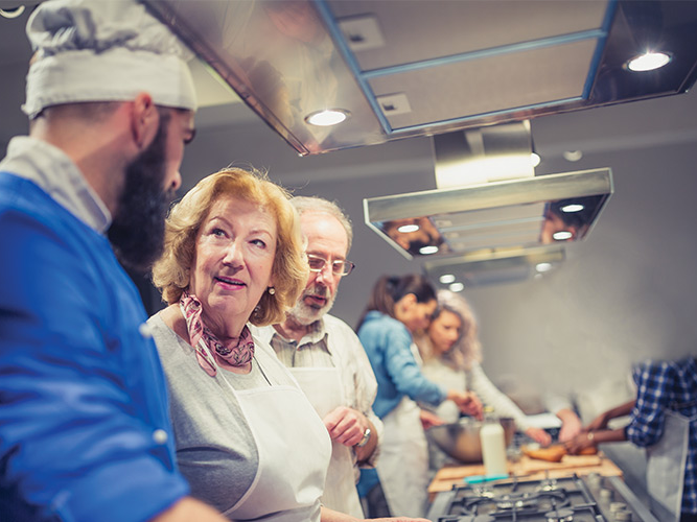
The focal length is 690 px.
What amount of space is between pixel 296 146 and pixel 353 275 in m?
3.46

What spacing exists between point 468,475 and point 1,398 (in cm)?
231

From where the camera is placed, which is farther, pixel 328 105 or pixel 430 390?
pixel 430 390

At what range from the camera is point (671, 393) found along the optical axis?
284cm

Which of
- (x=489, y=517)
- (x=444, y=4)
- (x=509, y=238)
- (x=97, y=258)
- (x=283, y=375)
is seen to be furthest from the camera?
(x=509, y=238)

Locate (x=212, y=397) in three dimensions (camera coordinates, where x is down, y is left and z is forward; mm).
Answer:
(211, 211, 1072)

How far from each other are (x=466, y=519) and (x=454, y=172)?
90 centimetres

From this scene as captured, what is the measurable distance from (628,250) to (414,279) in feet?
7.03

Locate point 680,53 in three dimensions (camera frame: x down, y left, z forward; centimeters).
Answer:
(-32, -51, 108)

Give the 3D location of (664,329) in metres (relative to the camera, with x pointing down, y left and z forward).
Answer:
(0.47, -2.17, 4.81)

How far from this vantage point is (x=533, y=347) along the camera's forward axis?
487 centimetres

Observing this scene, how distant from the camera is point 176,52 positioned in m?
0.81

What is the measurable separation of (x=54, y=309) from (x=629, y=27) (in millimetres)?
821

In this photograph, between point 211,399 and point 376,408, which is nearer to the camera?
point 211,399

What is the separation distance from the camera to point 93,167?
0.72 m

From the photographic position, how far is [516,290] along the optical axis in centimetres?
497

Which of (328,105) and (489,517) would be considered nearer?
(328,105)

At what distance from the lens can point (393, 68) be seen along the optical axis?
104 cm

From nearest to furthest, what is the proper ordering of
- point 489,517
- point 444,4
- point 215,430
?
point 444,4, point 215,430, point 489,517

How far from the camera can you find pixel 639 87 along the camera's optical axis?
123 centimetres

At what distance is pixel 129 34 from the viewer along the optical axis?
2.47 ft

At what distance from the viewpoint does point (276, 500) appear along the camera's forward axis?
108 centimetres

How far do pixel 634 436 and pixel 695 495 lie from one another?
12.4 inches
